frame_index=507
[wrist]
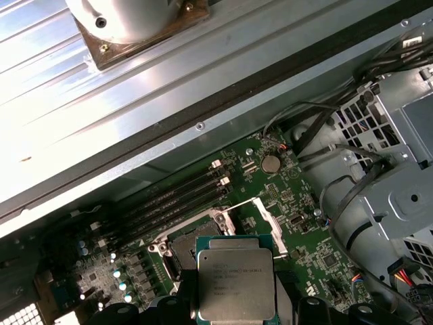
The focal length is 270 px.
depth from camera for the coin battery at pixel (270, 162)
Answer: Looking through the camera, the coin battery at pixel (270, 162) is about 0.297 metres away.
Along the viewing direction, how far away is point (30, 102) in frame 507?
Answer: Point (30, 102) in frame 507 is at a depth of 0.324 metres.
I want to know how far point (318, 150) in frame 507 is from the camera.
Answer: The range from the camera to point (318, 150) in frame 507 is 0.318 metres.
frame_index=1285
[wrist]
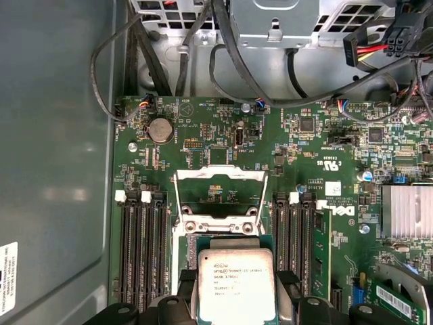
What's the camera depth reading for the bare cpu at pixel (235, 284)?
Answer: The camera sees the bare cpu at pixel (235, 284) at a depth of 0.146 metres.
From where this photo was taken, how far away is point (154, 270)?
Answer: In camera coordinates, point (154, 270) has a depth of 0.219 metres.
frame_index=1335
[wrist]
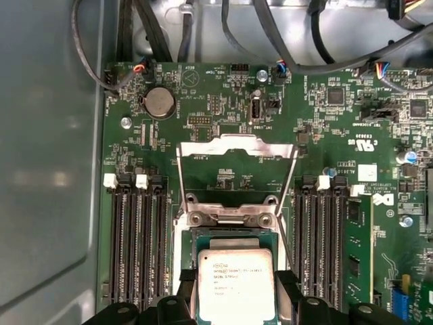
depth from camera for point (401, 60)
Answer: Looking through the camera, point (401, 60) is about 0.202 metres away.
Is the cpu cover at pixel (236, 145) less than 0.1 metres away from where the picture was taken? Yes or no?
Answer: No.
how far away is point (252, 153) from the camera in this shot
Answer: The distance from the camera to point (252, 153) is 0.185 metres.
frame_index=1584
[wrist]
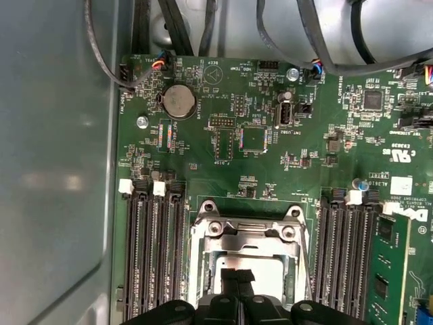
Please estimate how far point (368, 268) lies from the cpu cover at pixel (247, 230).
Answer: In the real scene, point (368, 268) and the cpu cover at pixel (247, 230) are separated by 0.080 metres, point to point.
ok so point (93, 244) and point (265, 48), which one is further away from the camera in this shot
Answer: Between point (265, 48) and point (93, 244), the one that lies farther from the camera is point (265, 48).
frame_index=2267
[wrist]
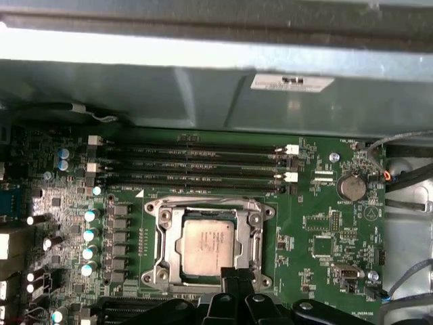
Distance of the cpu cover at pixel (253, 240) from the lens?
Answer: The estimated depth of the cpu cover at pixel (253, 240) from the camera is 0.208 metres.
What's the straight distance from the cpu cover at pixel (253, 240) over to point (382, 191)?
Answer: The actual distance between the cpu cover at pixel (253, 240) and point (382, 191) is close to 0.115 metres.
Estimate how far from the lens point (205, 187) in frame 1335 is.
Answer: Along the camera's viewing axis, point (205, 187) in frame 1335 is 0.185 metres out.
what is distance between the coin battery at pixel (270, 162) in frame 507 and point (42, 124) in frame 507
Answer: Taking depth into account, the coin battery at pixel (270, 162) in frame 507 and point (42, 124) in frame 507 are 0.277 metres apart.
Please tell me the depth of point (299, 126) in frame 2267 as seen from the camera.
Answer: Seen from the camera, point (299, 126) in frame 2267 lies at a depth of 0.186 metres.
